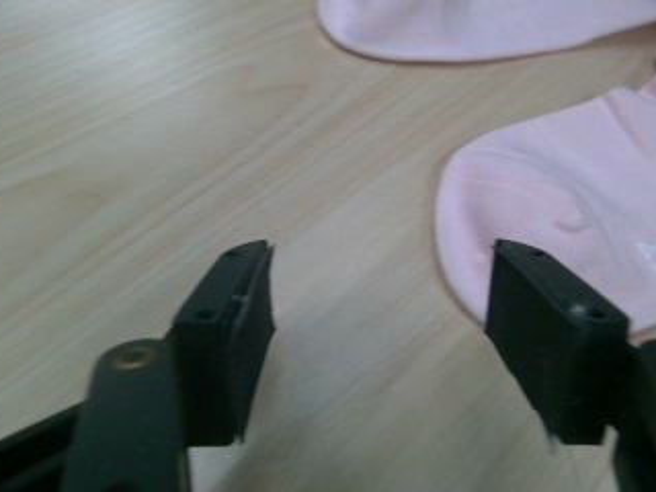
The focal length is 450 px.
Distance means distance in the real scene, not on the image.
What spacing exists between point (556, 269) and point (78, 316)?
120 millimetres

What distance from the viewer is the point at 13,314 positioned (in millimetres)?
122

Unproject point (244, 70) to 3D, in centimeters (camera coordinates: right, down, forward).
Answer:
(-3.2, -6.8, 17.2)

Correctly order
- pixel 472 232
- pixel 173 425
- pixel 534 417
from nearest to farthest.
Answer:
pixel 173 425, pixel 534 417, pixel 472 232

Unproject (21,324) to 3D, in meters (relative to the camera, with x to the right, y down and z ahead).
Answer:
(-0.083, 0.021, 0.121)

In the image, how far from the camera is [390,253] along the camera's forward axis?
14.0cm

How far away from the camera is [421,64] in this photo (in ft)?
0.593

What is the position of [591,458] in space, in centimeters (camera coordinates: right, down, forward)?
(7.0, 5.6, 11.6)

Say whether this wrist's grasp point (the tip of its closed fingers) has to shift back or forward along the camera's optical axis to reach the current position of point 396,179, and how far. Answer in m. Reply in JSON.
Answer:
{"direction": "forward", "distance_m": 0.040}

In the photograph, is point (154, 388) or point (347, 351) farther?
point (347, 351)

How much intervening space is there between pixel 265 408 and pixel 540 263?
0.249ft

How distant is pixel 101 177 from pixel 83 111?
30mm

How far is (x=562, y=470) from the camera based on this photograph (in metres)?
0.114

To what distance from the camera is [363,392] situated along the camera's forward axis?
0.120 meters

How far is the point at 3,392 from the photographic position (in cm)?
11.3

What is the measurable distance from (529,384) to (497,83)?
0.454 feet

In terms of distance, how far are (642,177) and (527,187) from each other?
0.047 metres

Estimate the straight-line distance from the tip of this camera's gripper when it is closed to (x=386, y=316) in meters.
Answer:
0.022

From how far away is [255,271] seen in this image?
0.089 m

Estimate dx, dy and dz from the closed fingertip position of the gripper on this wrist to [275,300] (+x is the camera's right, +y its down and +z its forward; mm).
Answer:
(-27, 8, 17)

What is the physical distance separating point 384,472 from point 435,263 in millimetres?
62

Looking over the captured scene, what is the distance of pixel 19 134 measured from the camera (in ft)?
0.493

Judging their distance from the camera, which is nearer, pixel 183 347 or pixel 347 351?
pixel 183 347

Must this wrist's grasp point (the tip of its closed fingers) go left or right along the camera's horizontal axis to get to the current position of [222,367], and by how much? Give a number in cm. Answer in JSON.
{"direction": "left", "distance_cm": 2.9}

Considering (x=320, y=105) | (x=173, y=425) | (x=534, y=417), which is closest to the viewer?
(x=173, y=425)

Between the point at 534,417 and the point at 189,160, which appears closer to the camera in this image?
the point at 534,417

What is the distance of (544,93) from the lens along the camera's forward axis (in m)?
0.178
